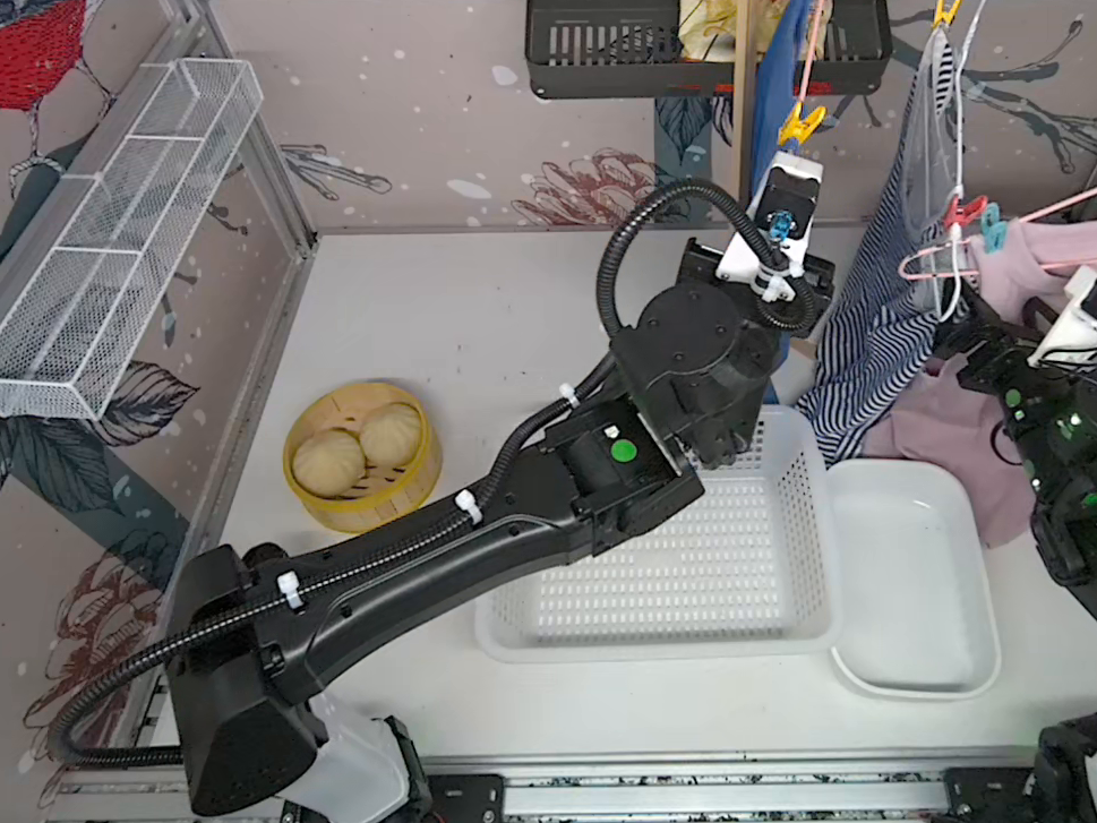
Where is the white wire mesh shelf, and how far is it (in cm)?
(57, 350), 70.8 cm
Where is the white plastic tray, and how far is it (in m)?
(906, 599), 0.882 m
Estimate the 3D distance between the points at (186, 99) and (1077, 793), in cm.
110.5
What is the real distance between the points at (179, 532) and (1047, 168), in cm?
127.5
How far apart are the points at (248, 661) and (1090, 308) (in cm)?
62.7
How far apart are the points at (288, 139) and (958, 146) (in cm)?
90.3
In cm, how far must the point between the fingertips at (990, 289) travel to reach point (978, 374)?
11.0
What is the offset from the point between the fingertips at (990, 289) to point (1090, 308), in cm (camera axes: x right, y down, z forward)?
3.3, 1.6, -11.6
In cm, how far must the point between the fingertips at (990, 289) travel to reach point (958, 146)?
17.0
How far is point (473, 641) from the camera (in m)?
0.766
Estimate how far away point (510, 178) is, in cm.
123.2
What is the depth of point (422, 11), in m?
1.027
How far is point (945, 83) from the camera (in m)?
0.856
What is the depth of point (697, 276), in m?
0.563
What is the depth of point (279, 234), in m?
1.237
